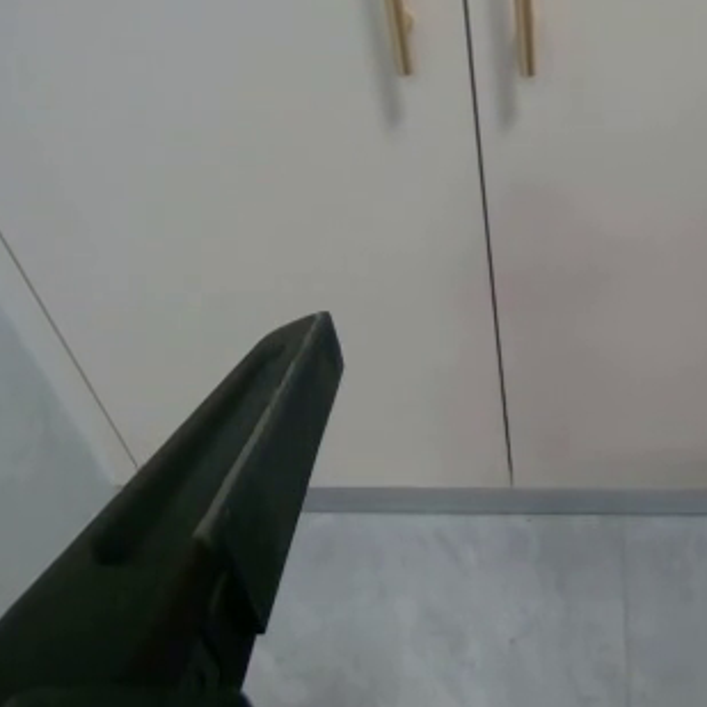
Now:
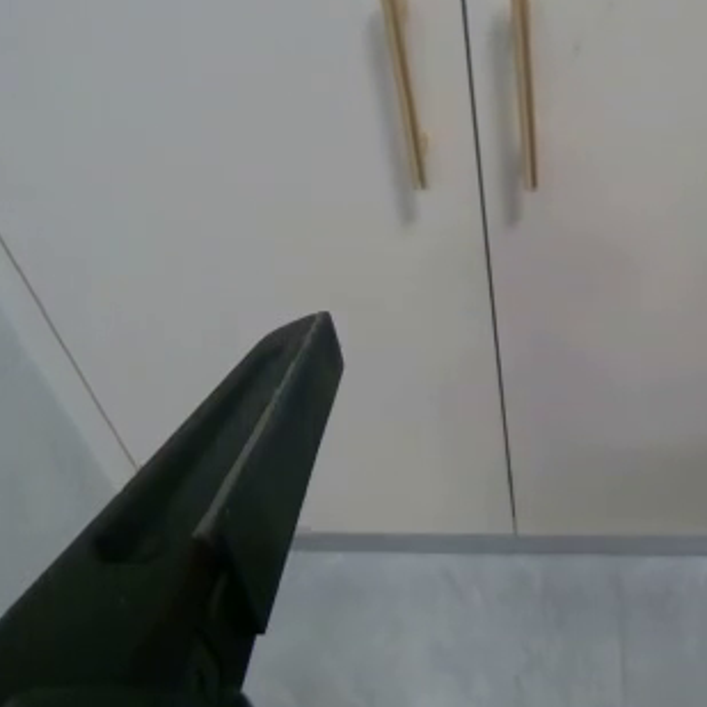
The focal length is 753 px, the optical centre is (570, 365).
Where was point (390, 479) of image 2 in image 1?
[377, 425]
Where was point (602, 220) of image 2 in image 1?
[605, 121]
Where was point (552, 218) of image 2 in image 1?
[550, 119]
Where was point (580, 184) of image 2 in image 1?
[580, 77]
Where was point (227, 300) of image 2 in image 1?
[197, 217]
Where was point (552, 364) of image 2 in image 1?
[550, 292]
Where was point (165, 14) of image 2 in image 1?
out of view
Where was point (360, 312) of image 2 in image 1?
[342, 231]
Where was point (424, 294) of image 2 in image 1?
[411, 209]
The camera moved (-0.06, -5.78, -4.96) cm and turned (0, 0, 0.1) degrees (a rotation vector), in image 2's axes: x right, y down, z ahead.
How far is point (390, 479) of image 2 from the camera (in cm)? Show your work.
Match in image 1: (377, 425)
Lens distortion: small
With the camera's turn undone = (377, 425) rotated by (0, 0, -0.1) degrees = (377, 425)
Parallax in y = 425 - 479 = -54 px
Pixels from centre = 425 - 365 = 60 px
Depth = (focal length × move down - pixels from centre × move ahead) / parallax = (753 × (-5.78) - 60 × (-4.96)) / (-54) = (-4352.34 - (-297.6)) / (-54) = -4054.74 / (-54) = 75.1 cm
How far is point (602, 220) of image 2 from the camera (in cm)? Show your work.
Match in image 1: (605, 121)
Lens distortion: small
With the camera's turn undone = (605, 121) rotated by (0, 0, -0.1) degrees = (605, 121)
Parallax in y = 121 - 220 = -99 px
Pixels from centre = 121 - 365 = -244 px
Depth = (focal length × move down - pixels from centre × move ahead) / parallax = (753 × (-5.78) - (-244) × (-4.96)) / (-99) = (-4352.34 - 1210.24) / (-99) = -5562.58 / (-99) = 56.2 cm
